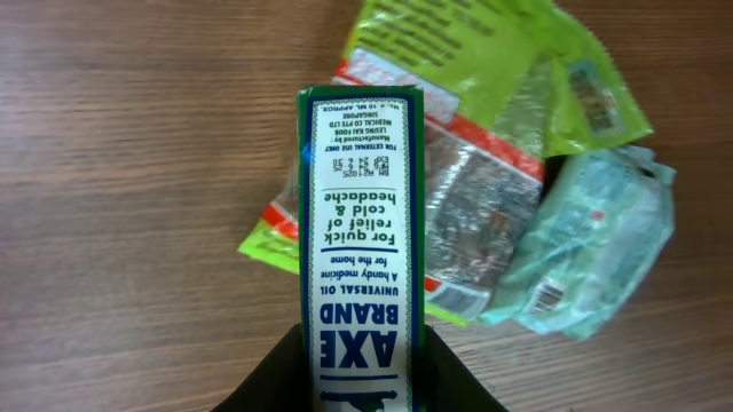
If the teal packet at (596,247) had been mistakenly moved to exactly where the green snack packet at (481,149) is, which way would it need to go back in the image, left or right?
right
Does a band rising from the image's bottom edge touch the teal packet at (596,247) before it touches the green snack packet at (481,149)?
yes
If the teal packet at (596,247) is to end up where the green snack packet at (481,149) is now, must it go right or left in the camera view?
left
